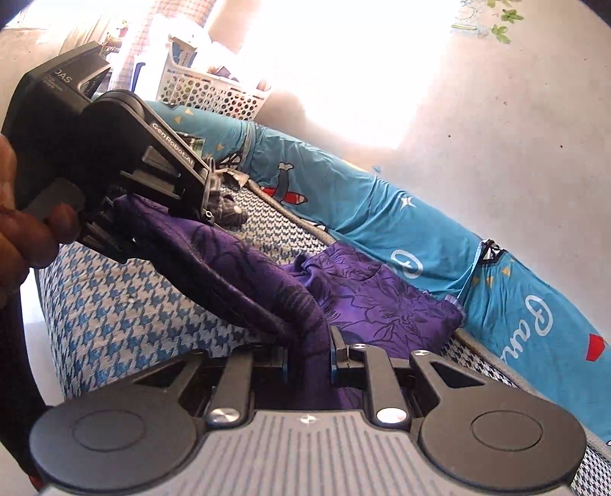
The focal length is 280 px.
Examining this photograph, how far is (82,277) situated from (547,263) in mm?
800

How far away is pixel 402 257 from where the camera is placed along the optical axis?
55.8cm

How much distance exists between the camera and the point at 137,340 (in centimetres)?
22.8

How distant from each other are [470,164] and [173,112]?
2.334 feet

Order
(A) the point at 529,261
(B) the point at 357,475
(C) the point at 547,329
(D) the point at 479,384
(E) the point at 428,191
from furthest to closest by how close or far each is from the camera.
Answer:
1. (E) the point at 428,191
2. (A) the point at 529,261
3. (C) the point at 547,329
4. (D) the point at 479,384
5. (B) the point at 357,475

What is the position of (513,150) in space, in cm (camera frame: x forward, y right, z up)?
(46.9, 45.5, 25.3)

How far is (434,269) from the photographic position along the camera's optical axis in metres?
0.517

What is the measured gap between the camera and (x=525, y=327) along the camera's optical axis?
1.360 ft

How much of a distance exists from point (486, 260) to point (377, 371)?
1.671 feet

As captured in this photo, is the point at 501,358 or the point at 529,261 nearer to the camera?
the point at 501,358

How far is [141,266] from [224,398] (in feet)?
1.032

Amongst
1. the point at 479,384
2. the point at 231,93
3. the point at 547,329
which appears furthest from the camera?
the point at 231,93

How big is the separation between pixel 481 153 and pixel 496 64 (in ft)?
0.822

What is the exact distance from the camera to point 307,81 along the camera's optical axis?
30.56 inches

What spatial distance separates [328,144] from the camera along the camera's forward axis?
0.762 metres

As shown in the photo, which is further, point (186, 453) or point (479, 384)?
point (479, 384)

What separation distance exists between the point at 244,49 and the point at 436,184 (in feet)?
3.268

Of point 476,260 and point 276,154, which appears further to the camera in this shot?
point 276,154

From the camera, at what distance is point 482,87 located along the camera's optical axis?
1.570ft

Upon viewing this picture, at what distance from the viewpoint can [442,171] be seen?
1.915ft

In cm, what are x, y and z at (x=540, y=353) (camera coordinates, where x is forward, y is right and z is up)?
(38.8, 44.6, -16.9)

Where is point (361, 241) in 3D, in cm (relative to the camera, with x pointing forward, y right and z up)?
(60.4, 11.7, 5.1)

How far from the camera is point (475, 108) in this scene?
0.504 m
